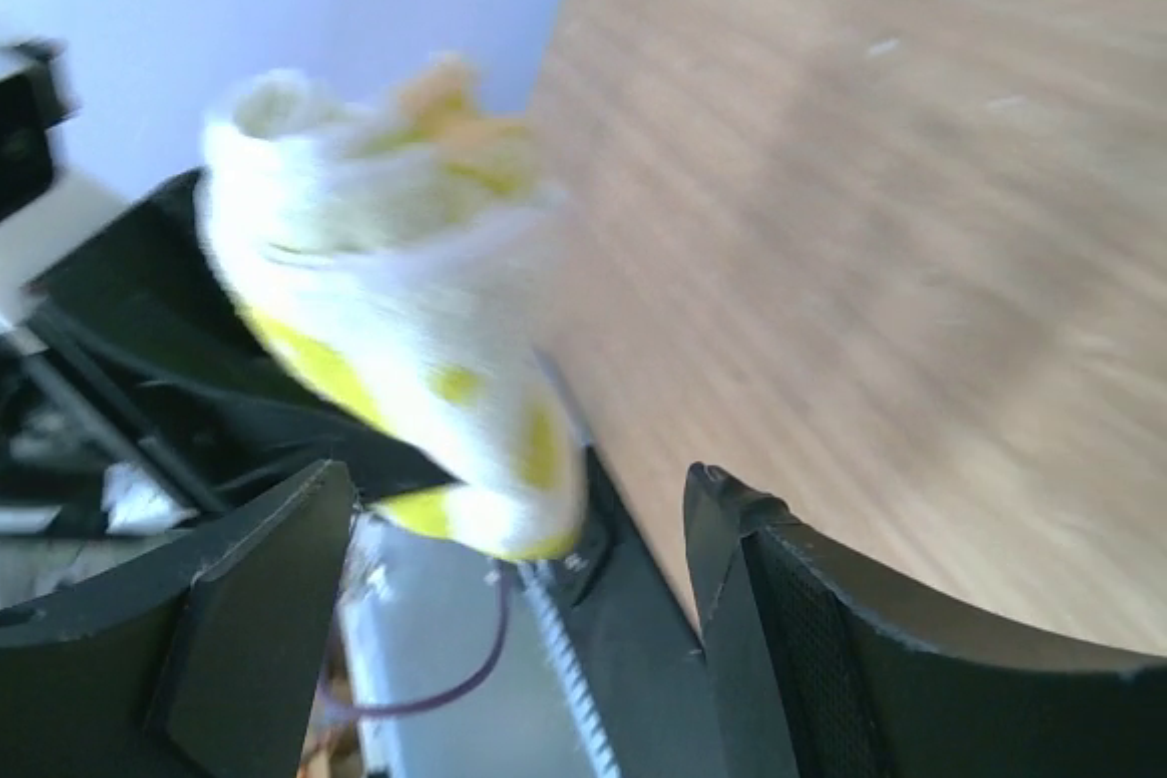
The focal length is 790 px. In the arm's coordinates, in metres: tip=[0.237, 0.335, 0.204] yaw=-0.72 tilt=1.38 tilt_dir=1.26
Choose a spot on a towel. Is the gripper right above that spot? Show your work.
Towel: pixel (379, 241)
Going straight down, the gripper lands at: (1093, 515)
Error right in the image ~ -0.008 m
Error up in the image ~ 0.045 m
Image right, in the arm's axes = (cos(yaw), sin(yaw)) = (cos(-0.72), sin(-0.72)) = (0.752, -0.659)
Image up, in the arm's axes = (-sin(yaw), cos(yaw)) = (0.659, 0.752)
Move = error right * image right + error up * image up = -0.008 * (0.752, -0.659) + 0.045 * (0.659, 0.752) = (0.024, 0.039) m
Target = tip + move = (0.237, 0.335) + (0.024, 0.039) = (0.261, 0.374) m
Length of the move = sqrt(0.024**2 + 0.039**2) = 0.046 m
Lined up (within 0.02 m)? 0.046 >= 0.02, so no
